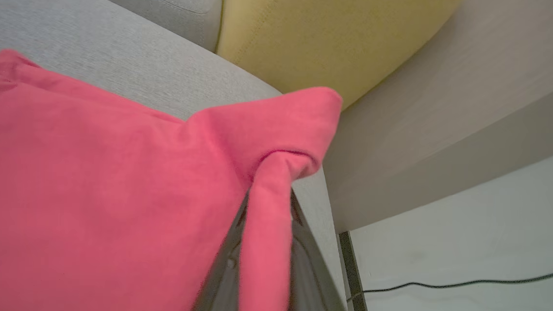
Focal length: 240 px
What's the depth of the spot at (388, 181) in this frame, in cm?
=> Depth: 49.8 centimetres.
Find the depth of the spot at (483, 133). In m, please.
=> The camera is 0.391 metres from the spot at (483, 133).
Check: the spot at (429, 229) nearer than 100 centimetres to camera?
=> Yes.
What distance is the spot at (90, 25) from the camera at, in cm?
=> That's 23.9 centimetres.
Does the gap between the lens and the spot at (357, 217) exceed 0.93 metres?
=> No.
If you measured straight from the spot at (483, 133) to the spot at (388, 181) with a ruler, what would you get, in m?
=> 0.174 metres
